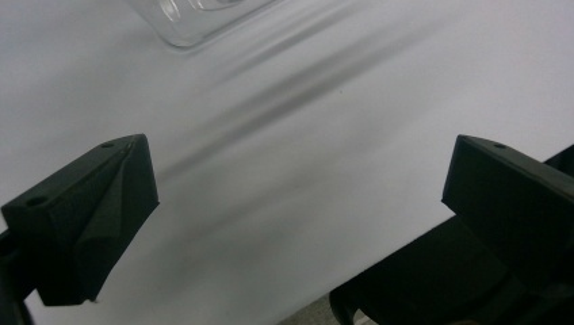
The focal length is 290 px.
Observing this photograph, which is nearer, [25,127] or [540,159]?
[25,127]

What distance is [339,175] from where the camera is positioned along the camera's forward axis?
0.132m

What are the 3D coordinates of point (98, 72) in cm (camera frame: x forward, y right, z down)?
(10.5, -6.8, -3.2)

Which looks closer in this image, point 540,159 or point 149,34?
point 149,34

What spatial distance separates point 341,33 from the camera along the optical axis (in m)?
0.119

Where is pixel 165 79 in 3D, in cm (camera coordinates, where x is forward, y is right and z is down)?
(11.0, -4.5, -3.1)

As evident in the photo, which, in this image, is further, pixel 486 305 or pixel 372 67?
pixel 486 305

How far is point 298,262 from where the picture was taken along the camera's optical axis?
136 millimetres

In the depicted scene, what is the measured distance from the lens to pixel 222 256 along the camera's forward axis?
0.421ft

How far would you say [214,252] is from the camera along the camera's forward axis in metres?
0.127

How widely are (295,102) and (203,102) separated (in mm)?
37

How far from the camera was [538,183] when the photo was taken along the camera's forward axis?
0.065 m

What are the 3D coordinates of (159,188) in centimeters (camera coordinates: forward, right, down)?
(11.7, -5.1, 1.0)

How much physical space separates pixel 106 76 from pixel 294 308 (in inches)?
5.02

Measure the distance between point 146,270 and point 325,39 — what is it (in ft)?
0.395

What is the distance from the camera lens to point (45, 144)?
0.347 ft

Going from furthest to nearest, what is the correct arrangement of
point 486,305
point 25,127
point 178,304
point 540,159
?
point 486,305
point 540,159
point 178,304
point 25,127

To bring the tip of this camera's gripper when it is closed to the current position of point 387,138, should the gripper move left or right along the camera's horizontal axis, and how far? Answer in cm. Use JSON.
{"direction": "right", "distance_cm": 4.1}

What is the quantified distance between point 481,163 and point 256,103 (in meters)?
0.079

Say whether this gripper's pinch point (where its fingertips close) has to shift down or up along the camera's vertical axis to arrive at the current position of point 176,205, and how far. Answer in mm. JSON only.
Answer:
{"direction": "down", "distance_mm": 22}

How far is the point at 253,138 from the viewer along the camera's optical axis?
12.1 centimetres

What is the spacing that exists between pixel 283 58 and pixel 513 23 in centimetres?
10.9

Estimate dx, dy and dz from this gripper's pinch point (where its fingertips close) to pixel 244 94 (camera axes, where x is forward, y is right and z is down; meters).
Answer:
(0.009, -0.022, -0.023)

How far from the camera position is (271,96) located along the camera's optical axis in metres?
0.119

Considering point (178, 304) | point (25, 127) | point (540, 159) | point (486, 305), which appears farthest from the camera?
point (486, 305)

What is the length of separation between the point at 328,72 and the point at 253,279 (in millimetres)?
97

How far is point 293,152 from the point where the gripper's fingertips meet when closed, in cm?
1.8
